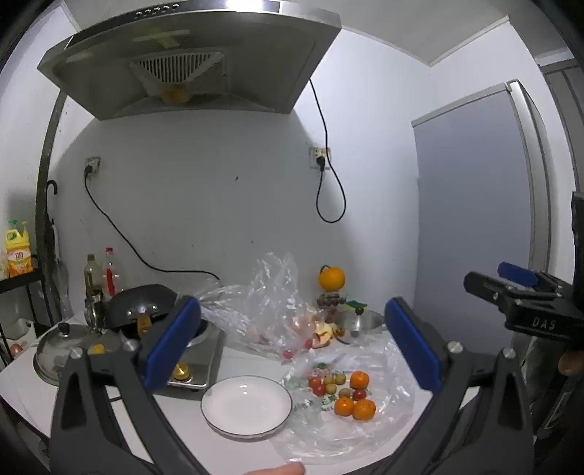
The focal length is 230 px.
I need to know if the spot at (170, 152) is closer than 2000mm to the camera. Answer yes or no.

yes

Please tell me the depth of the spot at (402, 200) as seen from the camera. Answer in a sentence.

I'd estimate 998mm.

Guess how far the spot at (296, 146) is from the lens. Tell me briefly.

Roughly 862mm from the viewpoint.

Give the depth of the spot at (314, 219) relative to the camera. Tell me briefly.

Roughly 893mm.

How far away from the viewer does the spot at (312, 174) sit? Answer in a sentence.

The spot at (312, 174) sits about 883mm away.

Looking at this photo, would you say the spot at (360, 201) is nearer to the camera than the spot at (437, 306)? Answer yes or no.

no

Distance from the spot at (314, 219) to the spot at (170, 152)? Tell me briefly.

Best guess: 644mm.

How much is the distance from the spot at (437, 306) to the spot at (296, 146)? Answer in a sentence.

My estimate is 843mm.

